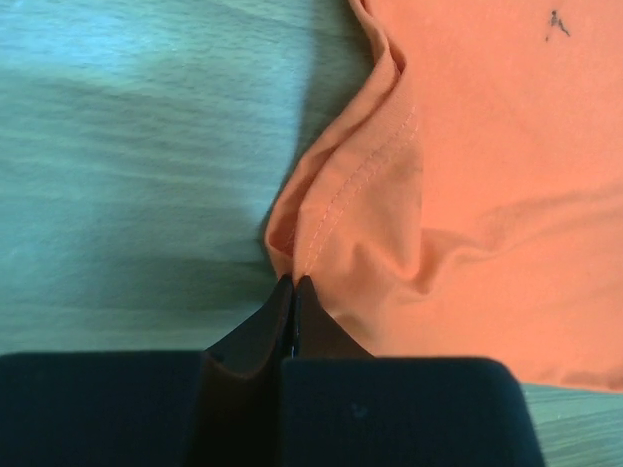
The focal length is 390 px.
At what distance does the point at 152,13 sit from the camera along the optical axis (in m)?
0.114

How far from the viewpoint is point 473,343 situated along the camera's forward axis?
8.04 inches

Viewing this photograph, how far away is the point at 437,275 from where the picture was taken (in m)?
0.174

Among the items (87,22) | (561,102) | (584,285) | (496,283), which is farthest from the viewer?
(584,285)

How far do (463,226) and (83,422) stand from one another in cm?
17.0

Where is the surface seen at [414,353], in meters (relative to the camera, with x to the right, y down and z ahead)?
(0.051, 0.059, 0.192)

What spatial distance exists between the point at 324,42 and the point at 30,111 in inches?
3.65

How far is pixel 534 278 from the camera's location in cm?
20.4

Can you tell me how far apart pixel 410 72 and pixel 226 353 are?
11.8 centimetres

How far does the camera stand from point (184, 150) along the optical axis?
0.129 meters

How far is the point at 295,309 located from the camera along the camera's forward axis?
0.366 feet

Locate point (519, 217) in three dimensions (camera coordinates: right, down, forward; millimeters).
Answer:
(99, -8, 184)

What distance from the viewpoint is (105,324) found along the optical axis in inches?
5.41

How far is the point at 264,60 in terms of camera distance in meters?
0.128

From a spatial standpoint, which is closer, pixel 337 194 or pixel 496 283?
pixel 337 194

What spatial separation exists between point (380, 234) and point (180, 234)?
3.06 inches

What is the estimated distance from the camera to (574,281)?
0.710ft

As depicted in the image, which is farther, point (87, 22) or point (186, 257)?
point (186, 257)

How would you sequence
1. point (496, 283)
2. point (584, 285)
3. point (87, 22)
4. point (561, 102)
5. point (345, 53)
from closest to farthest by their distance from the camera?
point (87, 22) < point (345, 53) < point (561, 102) < point (496, 283) < point (584, 285)

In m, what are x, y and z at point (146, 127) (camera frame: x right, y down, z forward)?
(-0.052, -0.033, 0.123)

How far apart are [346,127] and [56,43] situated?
9.1 cm

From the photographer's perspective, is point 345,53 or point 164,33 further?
point 345,53

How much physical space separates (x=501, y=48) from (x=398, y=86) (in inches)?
1.99
